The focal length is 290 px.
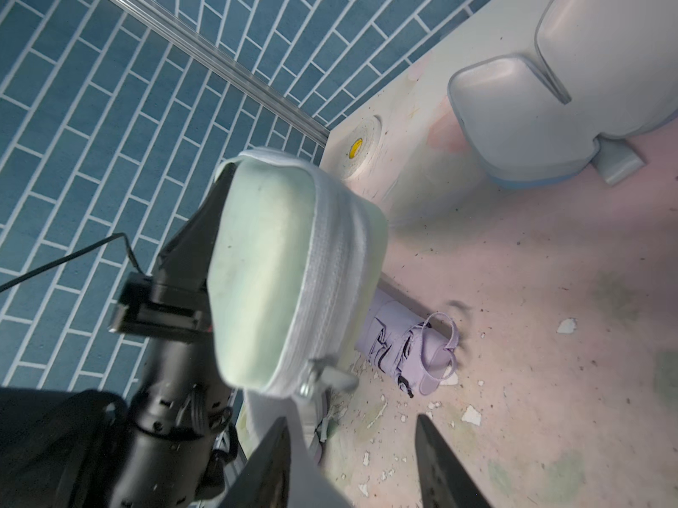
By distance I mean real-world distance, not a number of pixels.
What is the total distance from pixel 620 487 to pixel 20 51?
0.90m

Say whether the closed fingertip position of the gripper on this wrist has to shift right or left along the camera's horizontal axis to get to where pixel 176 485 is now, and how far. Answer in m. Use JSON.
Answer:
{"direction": "left", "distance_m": 0.093}

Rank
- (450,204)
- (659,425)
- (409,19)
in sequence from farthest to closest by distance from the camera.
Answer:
(409,19) > (450,204) > (659,425)

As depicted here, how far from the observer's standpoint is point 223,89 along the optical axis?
68.4 centimetres

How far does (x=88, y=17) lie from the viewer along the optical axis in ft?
1.83

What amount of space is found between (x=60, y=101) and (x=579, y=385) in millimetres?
812

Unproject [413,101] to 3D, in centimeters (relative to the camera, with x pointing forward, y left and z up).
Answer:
(46.4, -12.1, 22.7)

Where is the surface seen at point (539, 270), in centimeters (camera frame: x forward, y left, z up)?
(21.9, -15.6, -1.2)

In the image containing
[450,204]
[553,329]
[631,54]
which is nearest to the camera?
[553,329]

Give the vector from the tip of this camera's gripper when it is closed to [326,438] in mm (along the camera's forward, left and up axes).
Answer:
(256, 18, -161)

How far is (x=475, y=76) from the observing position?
0.33m

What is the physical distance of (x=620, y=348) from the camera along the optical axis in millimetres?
165

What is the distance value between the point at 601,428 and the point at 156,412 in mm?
252

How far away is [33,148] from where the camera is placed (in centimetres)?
50.8

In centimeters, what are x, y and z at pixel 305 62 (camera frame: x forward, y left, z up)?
(61.8, 6.9, 37.7)

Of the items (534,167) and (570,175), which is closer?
(570,175)

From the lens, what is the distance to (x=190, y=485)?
16.4cm

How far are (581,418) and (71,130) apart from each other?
79.3cm

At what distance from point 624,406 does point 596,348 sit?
3.1 centimetres

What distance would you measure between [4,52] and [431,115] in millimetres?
707

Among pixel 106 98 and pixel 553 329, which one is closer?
pixel 553 329

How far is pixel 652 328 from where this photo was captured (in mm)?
158

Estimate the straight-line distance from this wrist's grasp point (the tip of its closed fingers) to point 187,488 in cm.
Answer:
13.5

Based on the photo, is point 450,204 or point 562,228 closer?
point 562,228

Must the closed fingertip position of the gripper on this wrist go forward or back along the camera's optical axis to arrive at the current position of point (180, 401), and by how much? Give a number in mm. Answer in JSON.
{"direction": "forward", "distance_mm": 64}

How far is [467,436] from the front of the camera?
21.7 centimetres

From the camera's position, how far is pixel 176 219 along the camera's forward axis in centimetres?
61.8
